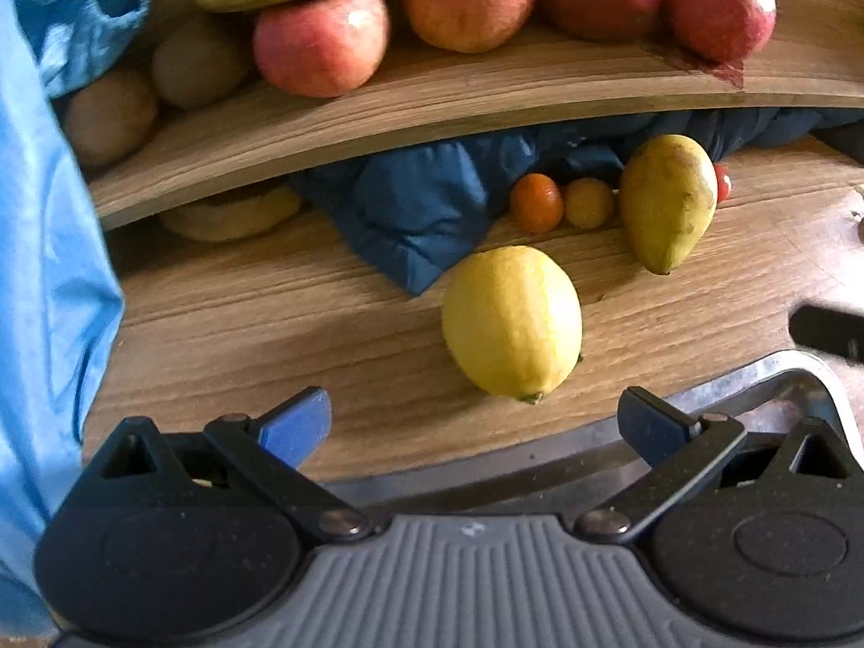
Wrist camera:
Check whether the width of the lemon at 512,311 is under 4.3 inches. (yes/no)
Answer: Yes
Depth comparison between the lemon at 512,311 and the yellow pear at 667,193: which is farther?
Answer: The yellow pear
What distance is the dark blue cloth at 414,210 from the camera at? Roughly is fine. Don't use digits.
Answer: Eight inches
